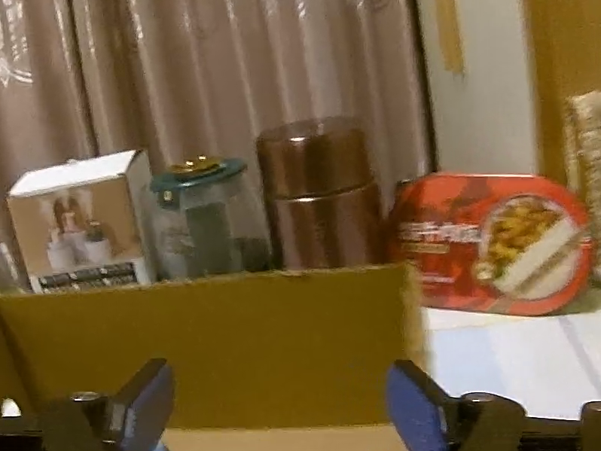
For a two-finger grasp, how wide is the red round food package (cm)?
12.8
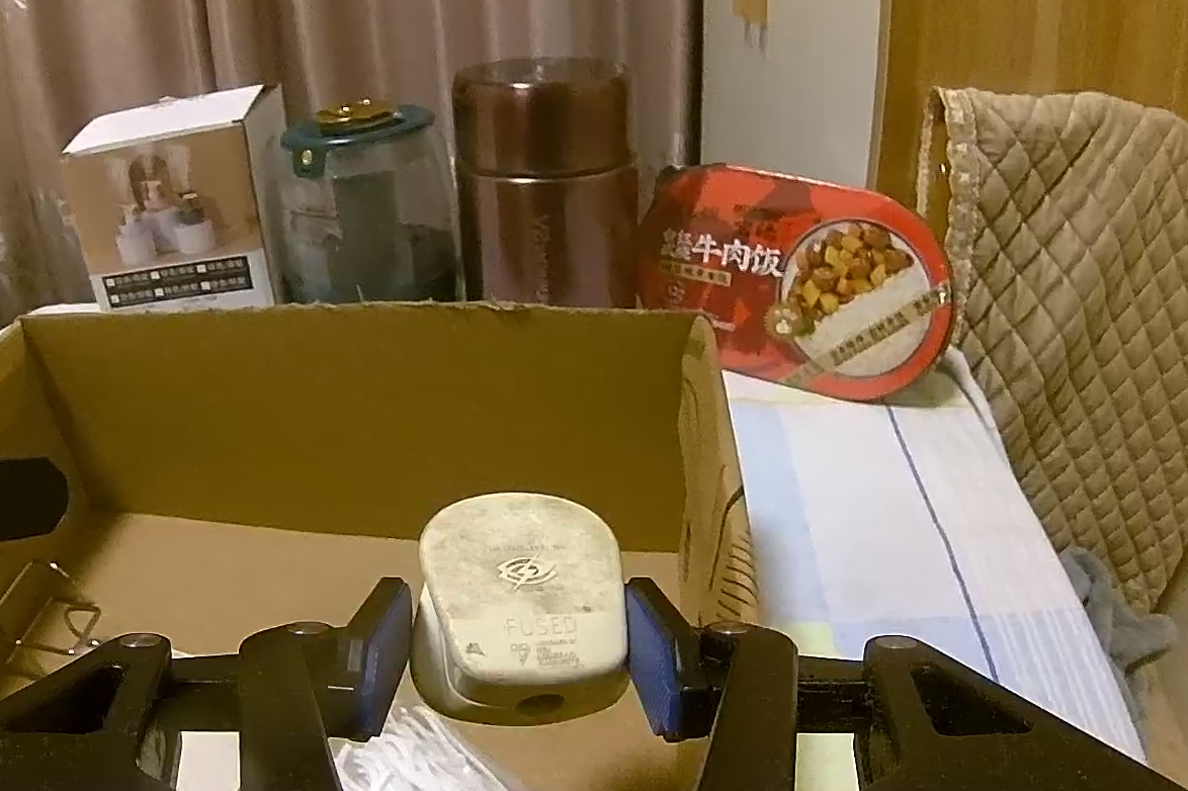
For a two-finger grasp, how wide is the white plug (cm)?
3.7
